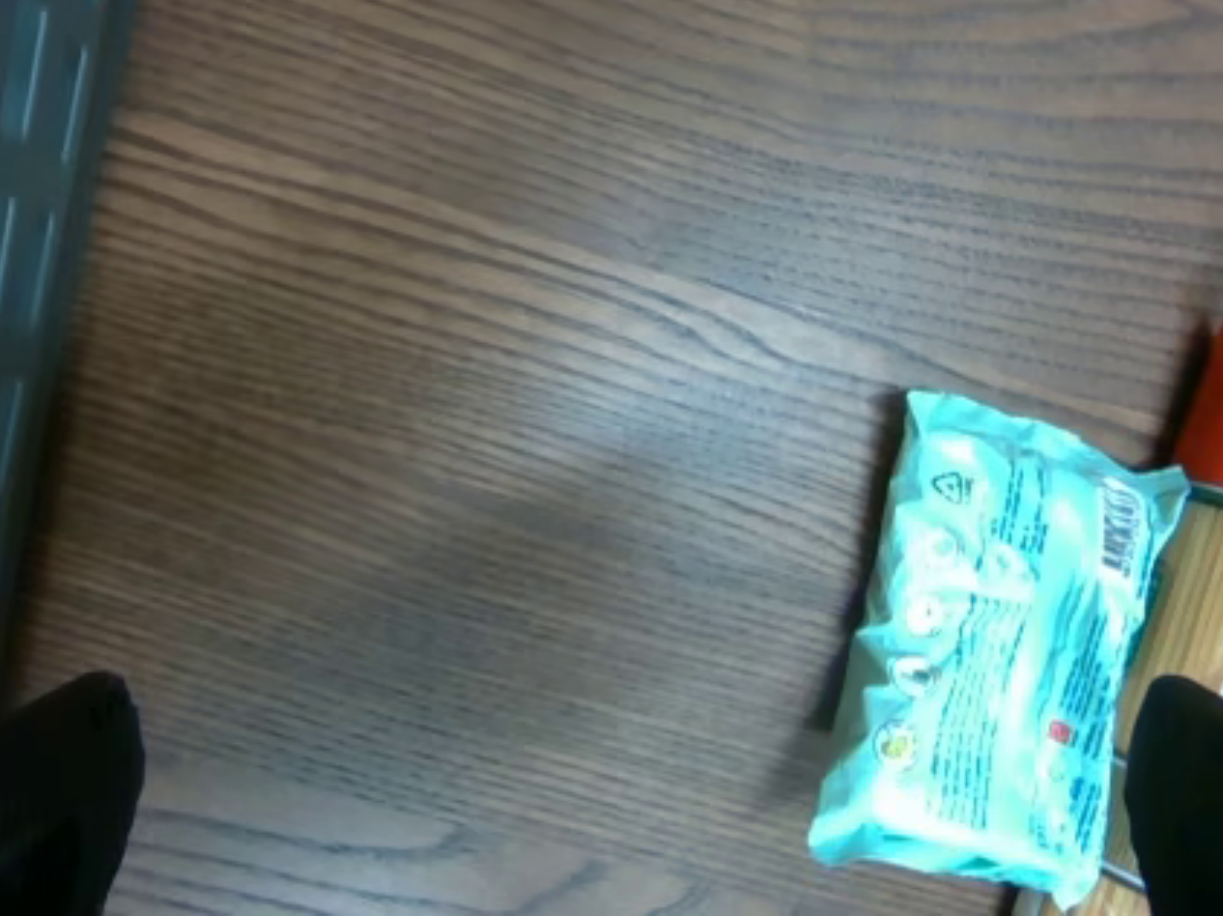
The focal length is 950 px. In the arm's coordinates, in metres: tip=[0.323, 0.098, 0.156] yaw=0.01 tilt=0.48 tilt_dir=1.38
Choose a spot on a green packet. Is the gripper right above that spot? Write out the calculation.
Green packet: pixel (1027, 529)
Going straight down, the gripper lands at: (553, 524)
Gap right in the image ≈ 0.125 m
Gap up in the image ≈ 0.002 m
Image right, in the arm's axes = (cos(yaw), sin(yaw)) = (cos(0.01), sin(0.01)) = (1.000, 0.010)
Image up, in the arm's axes = (-sin(yaw), cos(yaw)) = (-0.010, 1.000)
Move = gap right × image right + gap up × image up = 0.125 × (1.000, 0.010) + 0.002 × (-0.010, 1.000) = (0.125, 0.003) m
New position = tip + move = (0.323, 0.098) + (0.125, 0.003) = (0.448, 0.101) m
Distance to move = √(0.125² + 0.003²) = 0.125 m
Lined up (within 0.02 m)? 0.125 ≥ 0.02, so no
